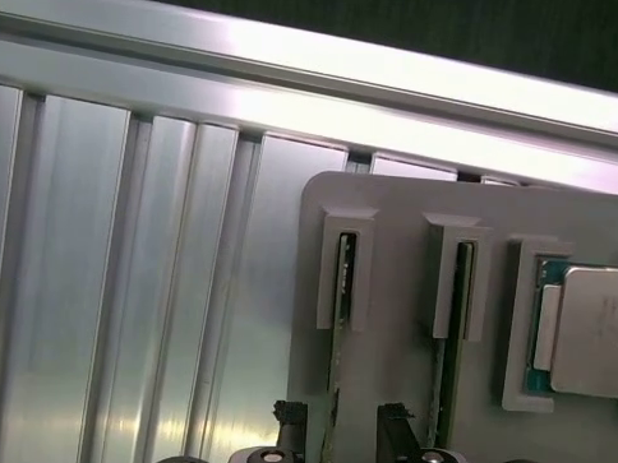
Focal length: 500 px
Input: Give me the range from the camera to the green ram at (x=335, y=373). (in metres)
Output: I'd say 0.157 metres.
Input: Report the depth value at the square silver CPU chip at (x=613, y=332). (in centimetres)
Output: 15.7 centimetres from the camera.
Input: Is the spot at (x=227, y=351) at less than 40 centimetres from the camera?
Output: Yes
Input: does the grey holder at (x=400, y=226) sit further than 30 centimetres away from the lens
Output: No
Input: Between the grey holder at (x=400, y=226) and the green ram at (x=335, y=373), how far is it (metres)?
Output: Straight line: 0.054 metres.
